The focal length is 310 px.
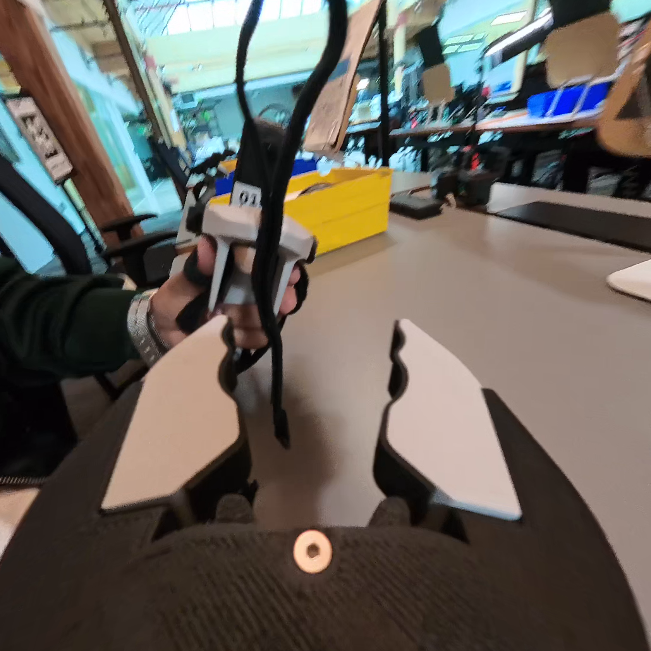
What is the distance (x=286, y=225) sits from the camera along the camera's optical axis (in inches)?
5.92

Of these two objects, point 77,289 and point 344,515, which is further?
point 77,289

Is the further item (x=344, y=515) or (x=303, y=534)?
(x=344, y=515)

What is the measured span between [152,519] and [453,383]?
8.1 centimetres

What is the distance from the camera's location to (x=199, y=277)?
7.86 inches

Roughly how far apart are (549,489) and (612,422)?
0.200 m

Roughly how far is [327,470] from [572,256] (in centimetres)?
40.6

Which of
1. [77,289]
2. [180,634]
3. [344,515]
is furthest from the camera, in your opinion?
[77,289]

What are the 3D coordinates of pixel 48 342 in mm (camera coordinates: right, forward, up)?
(-274, 298, -17)

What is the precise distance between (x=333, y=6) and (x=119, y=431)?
13.1 cm

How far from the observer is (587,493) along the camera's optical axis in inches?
6.79

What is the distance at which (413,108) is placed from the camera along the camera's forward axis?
366.5cm

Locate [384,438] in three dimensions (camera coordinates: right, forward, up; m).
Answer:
(0.014, 0.074, -0.027)

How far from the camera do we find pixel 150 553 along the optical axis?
0.048 m

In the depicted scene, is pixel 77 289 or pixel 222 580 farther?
pixel 77 289

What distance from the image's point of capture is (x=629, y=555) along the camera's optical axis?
0.483 feet

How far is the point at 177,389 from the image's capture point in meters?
0.085

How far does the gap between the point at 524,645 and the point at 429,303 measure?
342 mm

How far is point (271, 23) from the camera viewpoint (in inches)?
202.72

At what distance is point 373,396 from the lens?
25.6 cm

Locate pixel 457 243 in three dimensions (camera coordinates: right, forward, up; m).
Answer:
(0.206, 0.502, 0.128)

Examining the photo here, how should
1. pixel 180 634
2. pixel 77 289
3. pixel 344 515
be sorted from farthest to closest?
pixel 77 289
pixel 344 515
pixel 180 634

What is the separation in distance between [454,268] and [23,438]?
1.693 ft
